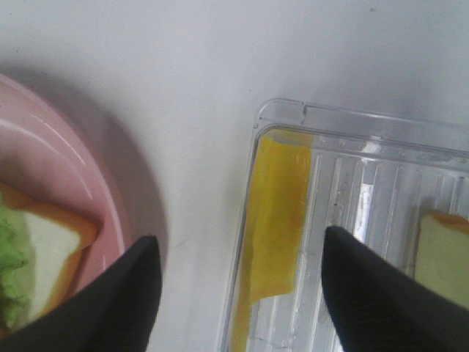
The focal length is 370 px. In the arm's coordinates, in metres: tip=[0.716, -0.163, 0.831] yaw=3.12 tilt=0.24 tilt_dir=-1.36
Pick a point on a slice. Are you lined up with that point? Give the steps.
Slice: pixel (442, 263)
Going straight down, the gripper lands at: (239, 198)
Offset right in the image ≈ 0.099 m
Offset up in the image ≈ -0.024 m
Image right, in the arm's axes = (cos(yaw), sin(yaw)) = (cos(3.12), sin(3.12)) = (-1.000, 0.022)
Image up, in the arm's axes = (-sin(yaw), cos(yaw)) = (-0.022, -1.000)
Move = offset right × image right + offset up × image up = 0.099 × (-1.000, 0.022) + (-0.024) × (-0.022, -1.000) = (-0.098, 0.026) m
Target = tip + move = (0.716, -0.163) + (-0.098, 0.026) = (0.618, -0.137) m
Length of the move = √((-0.098)² + 0.026²) = 0.101 m
Lined up (within 0.02 m)? 0.101 ≥ 0.02, so no
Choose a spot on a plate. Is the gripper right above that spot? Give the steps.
Plate: pixel (47, 161)
Going straight down, the gripper lands at: (239, 198)
Offset right in the image ≈ -0.104 m
Offset up in the image ≈ 0.020 m
Image right, in the arm's axes = (cos(yaw), sin(yaw)) = (cos(3.12), sin(3.12)) = (-1.000, 0.022)
Image up, in the arm's axes = (-sin(yaw), cos(yaw)) = (-0.022, -1.000)
Move = offset right × image right + offset up × image up = -0.104 × (-1.000, 0.022) + 0.020 × (-0.022, -1.000) = (0.104, -0.022) m
Target = tip + move = (0.716, -0.163) + (0.104, -0.022) = (0.820, -0.185) m
Length of the move = √(0.104² + (-0.022)²) = 0.106 m
Lined up (within 0.02 m)? 0.106 ≥ 0.02, so no
